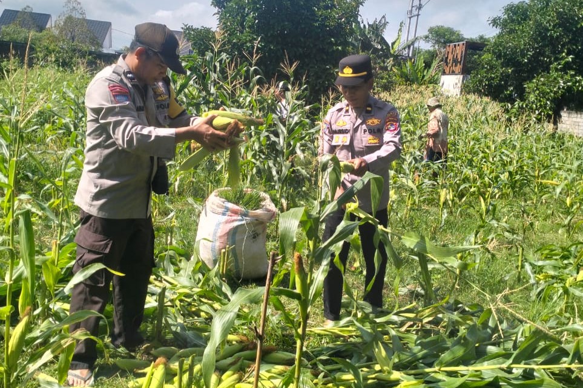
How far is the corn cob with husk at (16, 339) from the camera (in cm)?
197.1
